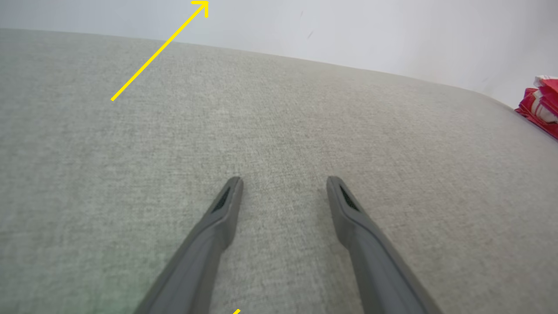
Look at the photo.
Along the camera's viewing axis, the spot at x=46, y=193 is 0.076 m out.
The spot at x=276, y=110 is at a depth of 0.142 m.
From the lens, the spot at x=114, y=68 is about 0.138 m away.
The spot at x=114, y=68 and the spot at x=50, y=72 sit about 0.035 m from each other.
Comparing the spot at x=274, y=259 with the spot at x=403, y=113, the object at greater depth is the spot at x=403, y=113.
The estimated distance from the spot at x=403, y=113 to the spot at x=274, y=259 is 0.169 m.
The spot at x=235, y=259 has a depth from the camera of 0.074 m.
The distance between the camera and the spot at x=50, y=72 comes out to 0.123 m.
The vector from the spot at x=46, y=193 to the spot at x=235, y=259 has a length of 0.075 m.
